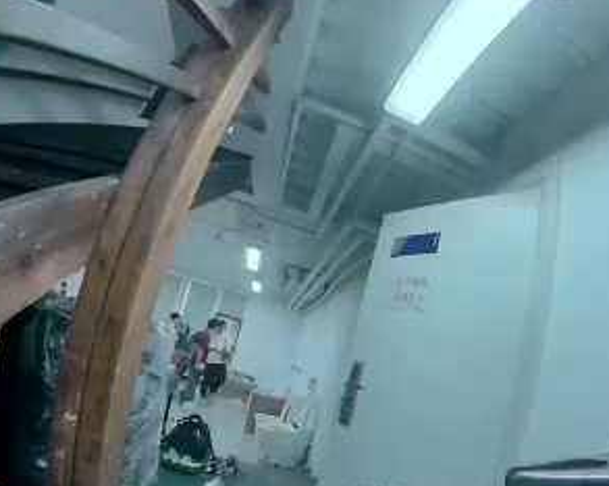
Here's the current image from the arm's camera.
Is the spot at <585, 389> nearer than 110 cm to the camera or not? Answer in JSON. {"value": true}
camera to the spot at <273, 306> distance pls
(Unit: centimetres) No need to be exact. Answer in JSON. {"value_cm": 510}
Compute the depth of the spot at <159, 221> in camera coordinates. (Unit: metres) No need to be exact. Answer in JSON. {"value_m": 0.81}
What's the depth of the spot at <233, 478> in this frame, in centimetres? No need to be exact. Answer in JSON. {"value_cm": 213}
